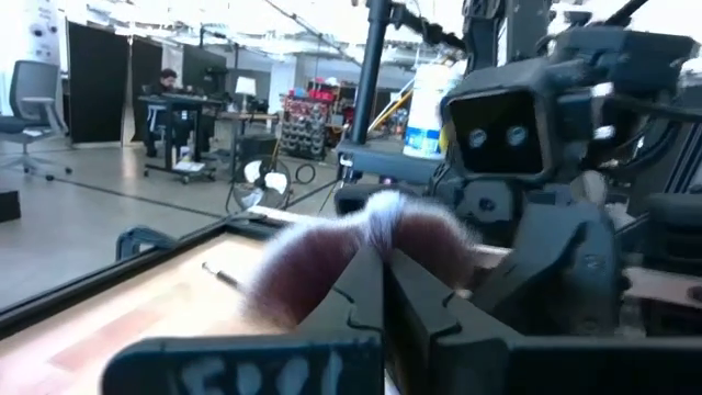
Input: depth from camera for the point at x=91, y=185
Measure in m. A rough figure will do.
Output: ~3.5 metres
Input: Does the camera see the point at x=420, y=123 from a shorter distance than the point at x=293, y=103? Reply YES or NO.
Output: YES
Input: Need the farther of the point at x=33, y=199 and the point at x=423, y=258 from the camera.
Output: the point at x=33, y=199
